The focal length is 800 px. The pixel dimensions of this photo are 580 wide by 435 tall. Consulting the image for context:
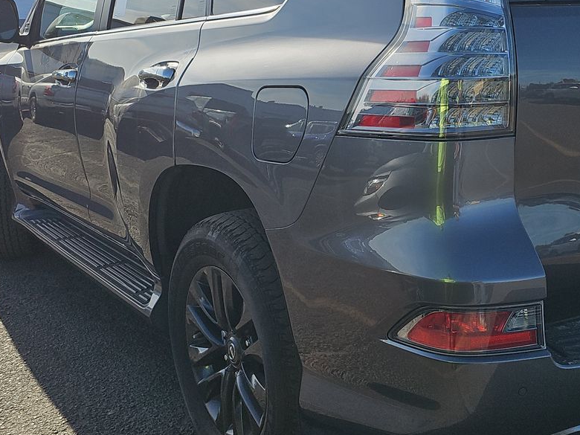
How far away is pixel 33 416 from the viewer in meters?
3.04

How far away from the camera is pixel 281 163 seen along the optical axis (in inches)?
76.8

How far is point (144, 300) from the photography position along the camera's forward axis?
285 centimetres

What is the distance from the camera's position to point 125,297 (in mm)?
2944

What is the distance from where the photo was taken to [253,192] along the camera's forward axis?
6.77 feet

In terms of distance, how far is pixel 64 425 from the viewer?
9.68 feet

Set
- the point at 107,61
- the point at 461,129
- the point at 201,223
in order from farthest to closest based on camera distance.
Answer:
1. the point at 107,61
2. the point at 201,223
3. the point at 461,129

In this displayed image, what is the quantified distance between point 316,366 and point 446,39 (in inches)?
32.9

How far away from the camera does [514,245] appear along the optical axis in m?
1.62

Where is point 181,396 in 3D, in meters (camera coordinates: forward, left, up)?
(2.95, 0.37, -0.62)

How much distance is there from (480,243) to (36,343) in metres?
2.60

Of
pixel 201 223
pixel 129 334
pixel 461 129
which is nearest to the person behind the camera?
pixel 461 129

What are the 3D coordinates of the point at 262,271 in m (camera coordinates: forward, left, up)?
(2.08, 0.07, -0.13)

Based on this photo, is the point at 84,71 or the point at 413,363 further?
the point at 84,71

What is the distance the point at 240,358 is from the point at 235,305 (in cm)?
15

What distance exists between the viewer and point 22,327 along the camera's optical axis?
389 cm

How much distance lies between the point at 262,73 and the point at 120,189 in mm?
1069

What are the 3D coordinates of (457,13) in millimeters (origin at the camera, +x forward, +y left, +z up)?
(1626, -350, 427)

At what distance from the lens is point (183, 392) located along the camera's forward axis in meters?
2.69

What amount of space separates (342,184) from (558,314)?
568 millimetres

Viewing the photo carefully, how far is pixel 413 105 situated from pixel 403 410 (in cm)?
66

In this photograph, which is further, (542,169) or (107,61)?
(107,61)

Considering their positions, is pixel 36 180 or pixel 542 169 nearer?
pixel 542 169
